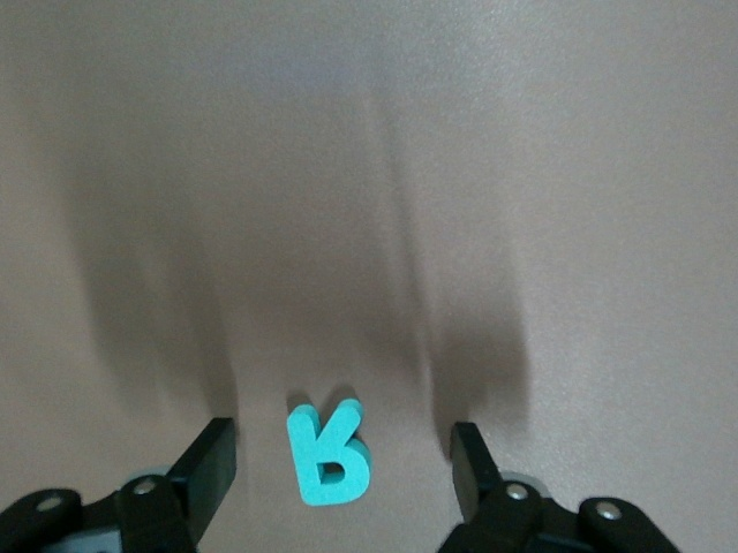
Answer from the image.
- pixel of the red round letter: red round letter not found
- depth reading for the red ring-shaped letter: red ring-shaped letter not found
